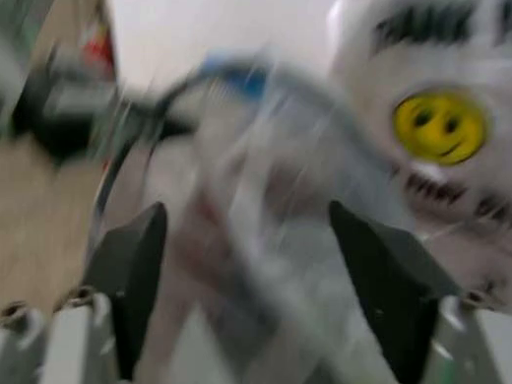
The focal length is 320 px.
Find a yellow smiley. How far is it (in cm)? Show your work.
Location: (440, 126)
Endpoints: (393, 128), (487, 128)
Size in the image = 487 - 393 = 94 px
Physical size ≈ 10.3 cm
Distance from the camera = focal length * physical size / size in the image = 320 * 10.3 / 94 = 35.1 cm
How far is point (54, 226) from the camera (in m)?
0.951
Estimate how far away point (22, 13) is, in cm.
19.5
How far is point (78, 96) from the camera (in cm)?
21.6
